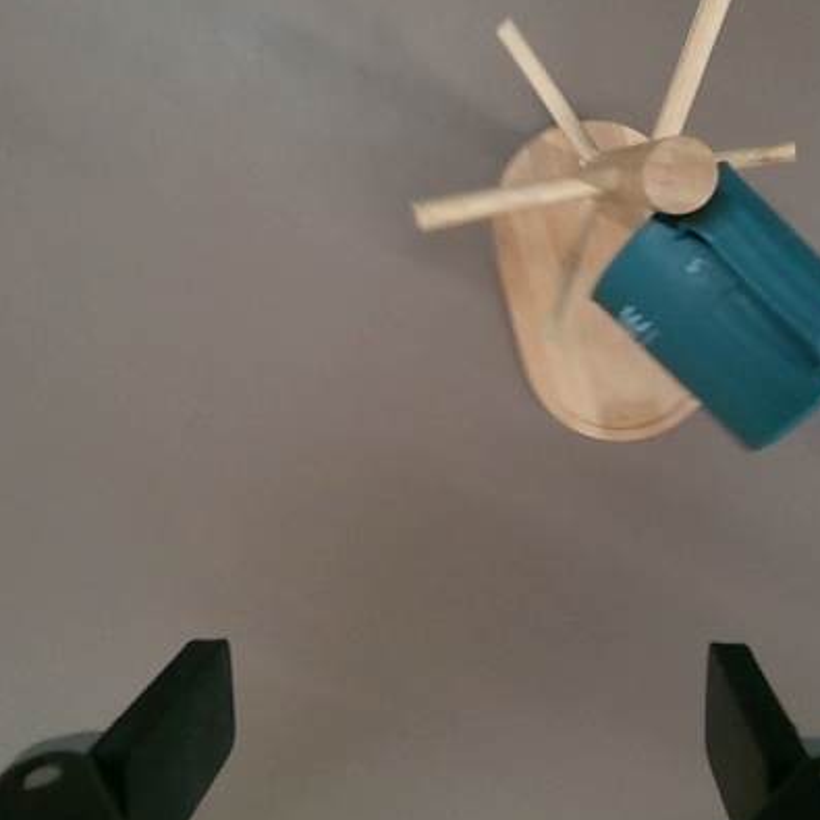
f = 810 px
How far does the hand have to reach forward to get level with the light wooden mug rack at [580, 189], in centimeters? 14 cm
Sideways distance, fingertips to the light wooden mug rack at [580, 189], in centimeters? Right by 3 cm
